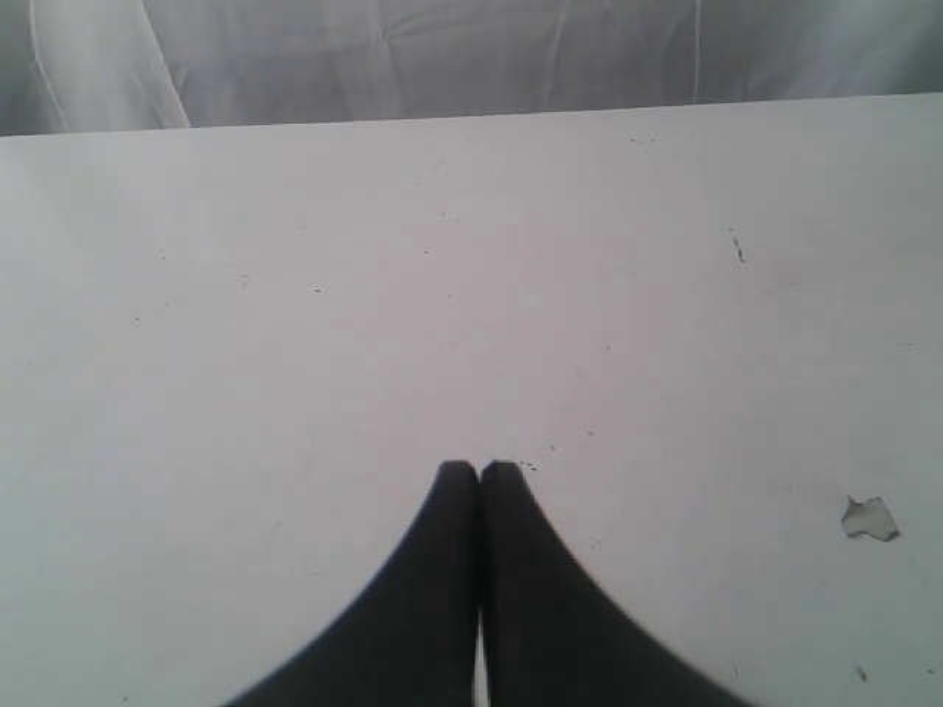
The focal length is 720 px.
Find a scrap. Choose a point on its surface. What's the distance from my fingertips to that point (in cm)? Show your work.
Where the fingertips would meet: at (479, 514), depth: about 12.0 cm
Scrap: at (871, 517), depth: about 29.8 cm
Forward = object depth - fingertip depth = 29.8 - 12.0 = 17.8 cm
Right of the fingertips: about 16.2 cm
Down from the fingertips: about 4.8 cm
Distance = sqrt(forward^2 + right^2 + down^2) = sqrt(17.8^2 + 16.2^2 + 4.8^2) = 24.5 cm
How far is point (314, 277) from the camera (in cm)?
47.9
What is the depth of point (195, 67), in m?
0.753
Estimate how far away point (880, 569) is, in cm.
27.8
